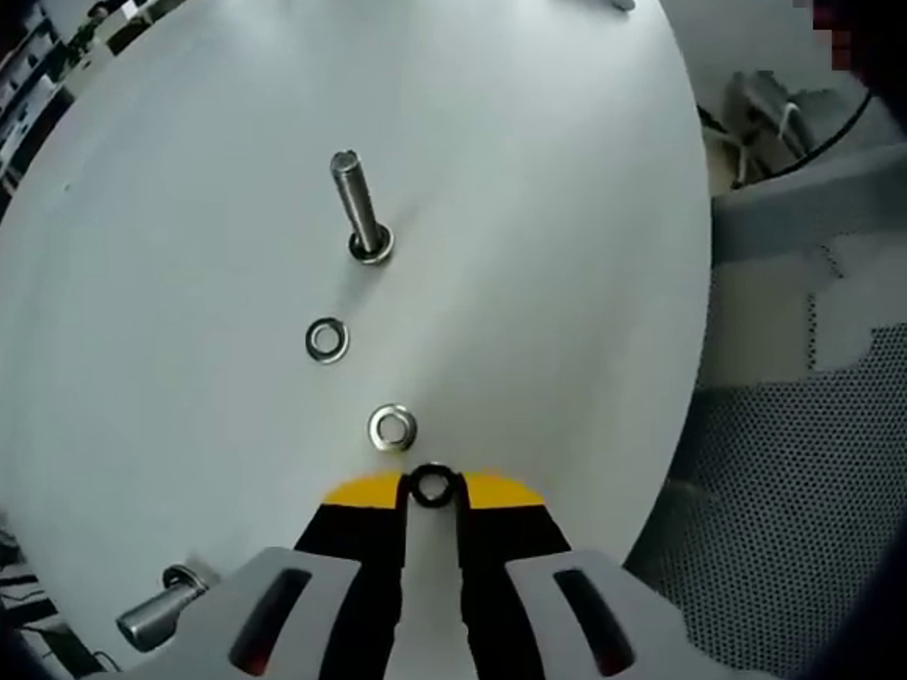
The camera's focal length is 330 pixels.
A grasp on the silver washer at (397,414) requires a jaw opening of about 19 millimetres.
